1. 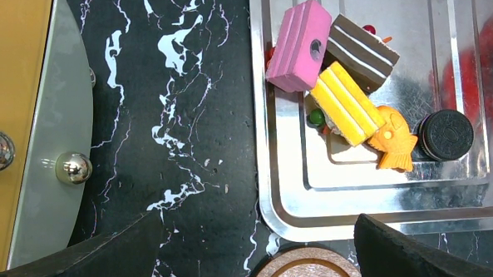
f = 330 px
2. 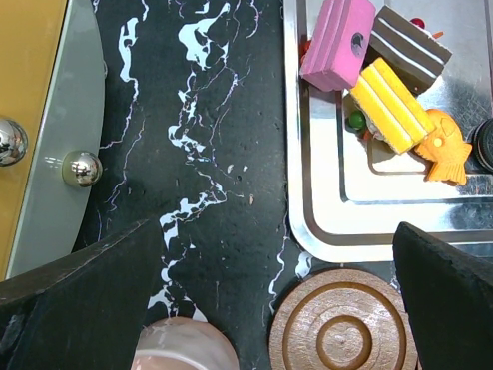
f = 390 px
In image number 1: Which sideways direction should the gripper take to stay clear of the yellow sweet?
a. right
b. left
b.
